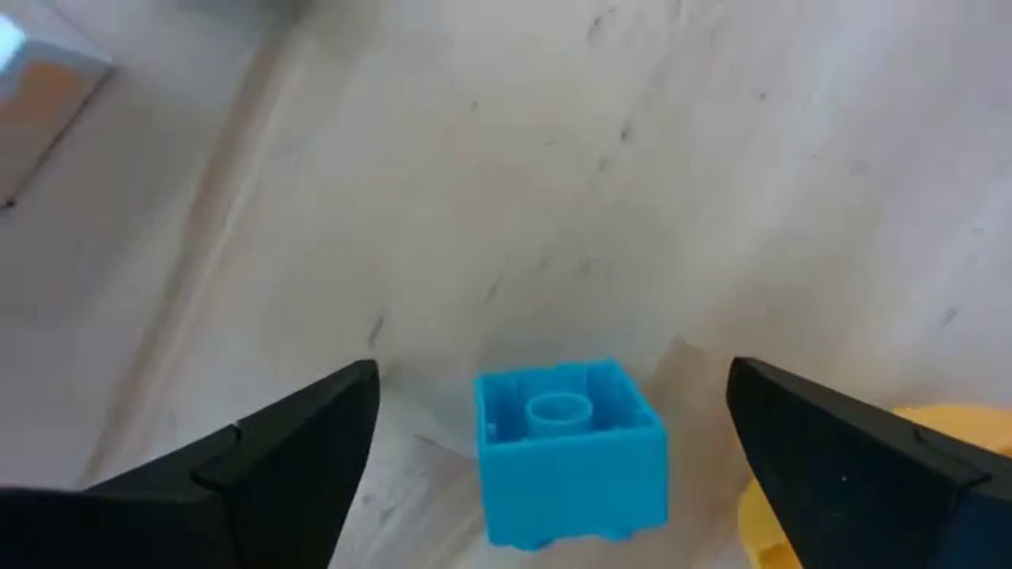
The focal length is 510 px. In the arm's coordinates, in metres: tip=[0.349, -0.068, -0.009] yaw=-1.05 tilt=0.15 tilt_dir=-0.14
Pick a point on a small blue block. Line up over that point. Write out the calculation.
Small blue block: pixel (571, 451)
Where the gripper would land: (557, 378)
Gap right in the picture ≈ -0.002 m
Gap up in the picture ≈ -0.002 m
Picture right, in the arm's axes = (cos(yaw), sin(yaw)) = (cos(-1.05), sin(-1.05)) = (0.498, -0.867)
Picture up, in the arm's axes = (-sin(yaw), cos(yaw)) = (0.867, 0.498)
Move = gap right × picture right + gap up × picture up = -0.002 × (0.498, -0.867) + (-0.002) × (0.867, 0.498) = (-0.003, 0.001) m
Goal = tip + move = (0.349, -0.068) + (-0.003, 0.001) = (0.346, -0.067) m
Distance to move = √((-0.003)² + 0.001²) = 0.003 m
Lined up before the move (within 0.02 m)? 0.003 < 0.02, so yes
